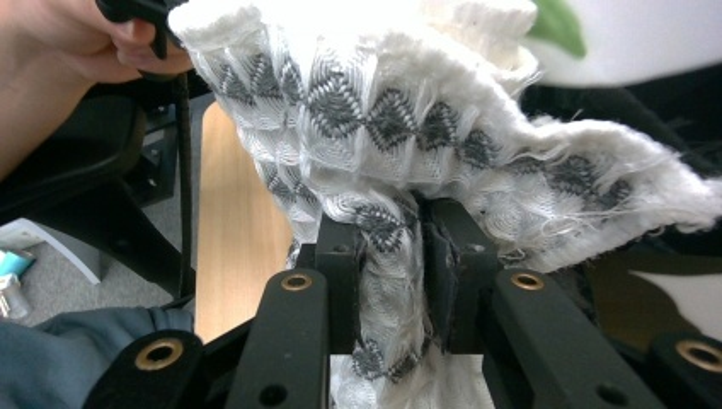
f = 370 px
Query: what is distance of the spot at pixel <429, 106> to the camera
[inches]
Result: About 3.0 inches.
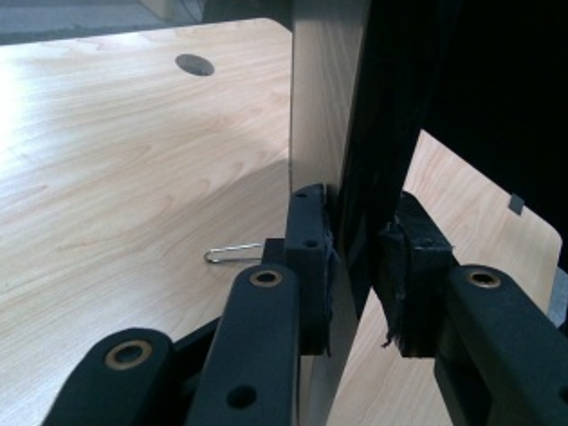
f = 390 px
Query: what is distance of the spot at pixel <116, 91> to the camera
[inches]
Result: About 16.7 inches.
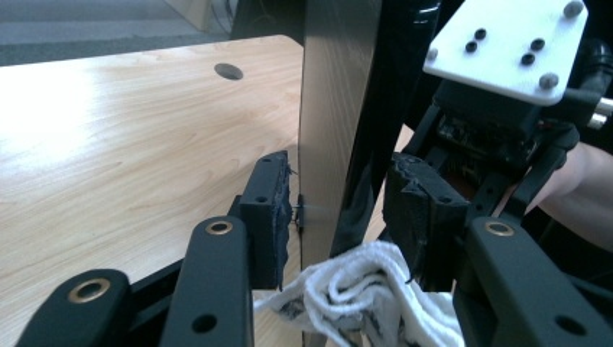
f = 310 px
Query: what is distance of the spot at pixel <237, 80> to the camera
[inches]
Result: About 20.6 inches.
